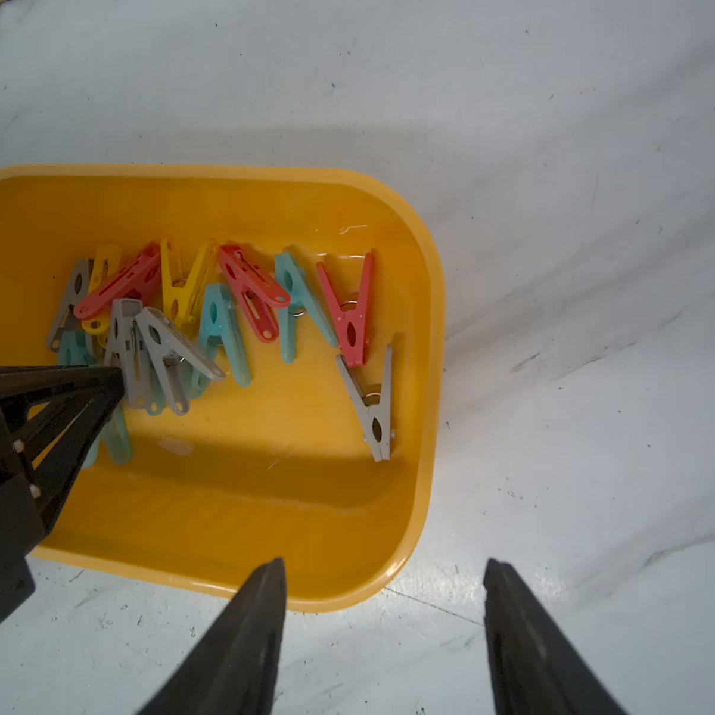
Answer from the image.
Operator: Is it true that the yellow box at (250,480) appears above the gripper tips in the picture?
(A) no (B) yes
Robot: (B) yes
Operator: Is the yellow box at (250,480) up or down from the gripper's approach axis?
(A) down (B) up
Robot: (A) down
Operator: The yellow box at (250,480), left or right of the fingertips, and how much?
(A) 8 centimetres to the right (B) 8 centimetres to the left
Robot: (B) 8 centimetres to the left
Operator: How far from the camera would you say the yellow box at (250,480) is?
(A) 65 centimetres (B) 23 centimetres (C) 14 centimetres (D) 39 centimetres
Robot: (B) 23 centimetres
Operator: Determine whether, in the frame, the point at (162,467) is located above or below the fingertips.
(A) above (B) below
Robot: (A) above
